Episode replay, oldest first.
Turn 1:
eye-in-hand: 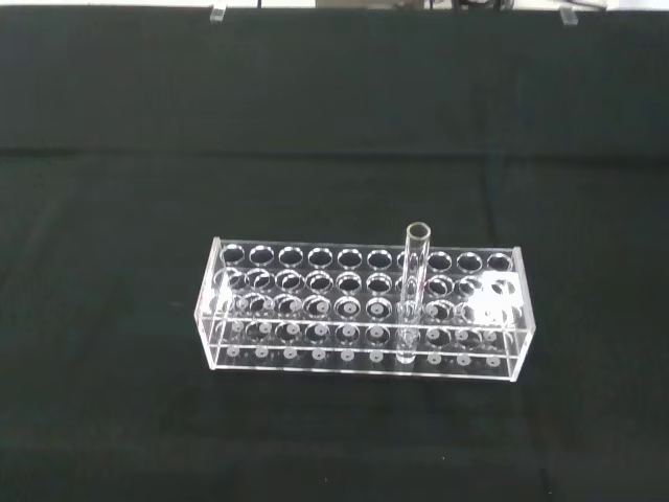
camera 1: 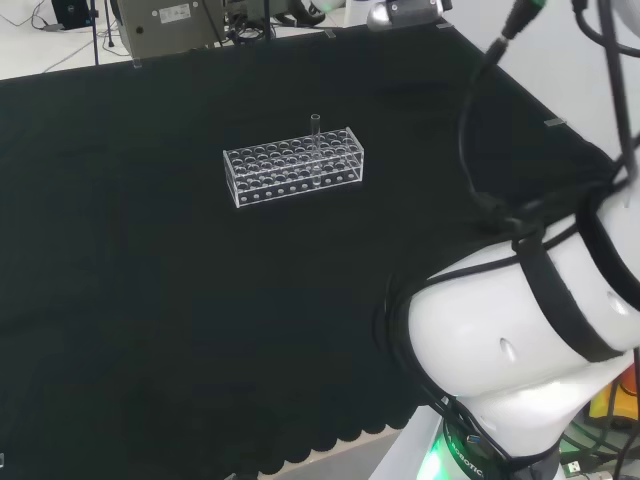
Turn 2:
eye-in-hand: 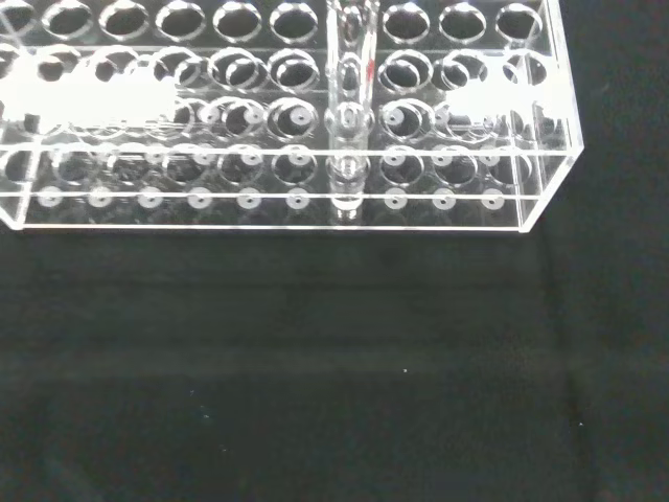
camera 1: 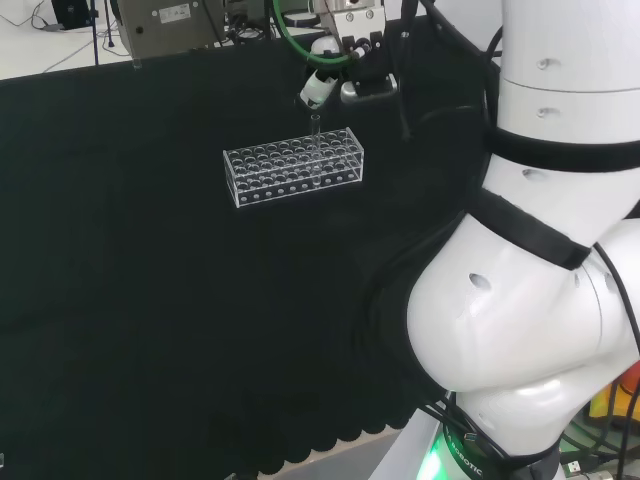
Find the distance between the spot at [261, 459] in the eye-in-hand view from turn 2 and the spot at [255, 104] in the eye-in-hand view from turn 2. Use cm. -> 15cm
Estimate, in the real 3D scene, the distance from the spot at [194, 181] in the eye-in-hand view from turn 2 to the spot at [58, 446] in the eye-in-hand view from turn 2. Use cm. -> 12cm
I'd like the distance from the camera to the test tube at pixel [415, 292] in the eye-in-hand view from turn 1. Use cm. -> 46cm
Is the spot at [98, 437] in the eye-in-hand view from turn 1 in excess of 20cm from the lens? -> yes
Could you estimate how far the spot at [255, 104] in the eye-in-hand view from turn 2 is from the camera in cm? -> 27cm
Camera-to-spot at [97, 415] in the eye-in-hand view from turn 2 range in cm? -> 27cm
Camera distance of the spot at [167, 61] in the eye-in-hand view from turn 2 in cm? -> 27cm
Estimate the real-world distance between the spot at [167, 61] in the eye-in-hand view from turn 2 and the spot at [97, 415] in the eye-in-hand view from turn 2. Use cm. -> 15cm
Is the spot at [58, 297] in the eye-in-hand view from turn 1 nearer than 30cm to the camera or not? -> no
